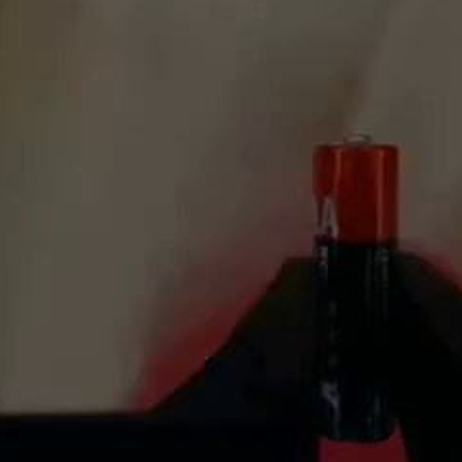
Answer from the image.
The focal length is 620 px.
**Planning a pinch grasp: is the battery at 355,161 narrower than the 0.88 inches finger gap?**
yes

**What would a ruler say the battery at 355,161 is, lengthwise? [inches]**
At its longest, the battery at 355,161 measures roughly 1.9 inches.

